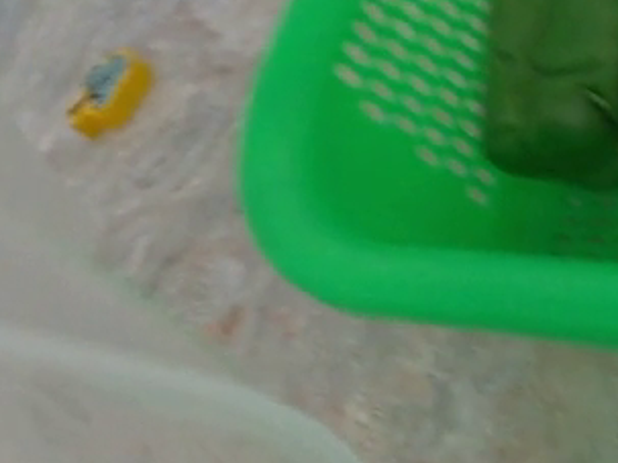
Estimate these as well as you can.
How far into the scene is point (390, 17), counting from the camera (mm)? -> Roughly 238 mm.
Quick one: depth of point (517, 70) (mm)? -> Close to 224 mm.
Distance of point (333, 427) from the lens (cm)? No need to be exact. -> About 27 cm.
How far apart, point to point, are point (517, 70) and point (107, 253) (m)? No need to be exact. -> Somewhere around 0.26 m.
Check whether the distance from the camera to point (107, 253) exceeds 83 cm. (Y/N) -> N
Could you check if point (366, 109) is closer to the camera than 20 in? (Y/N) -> Y
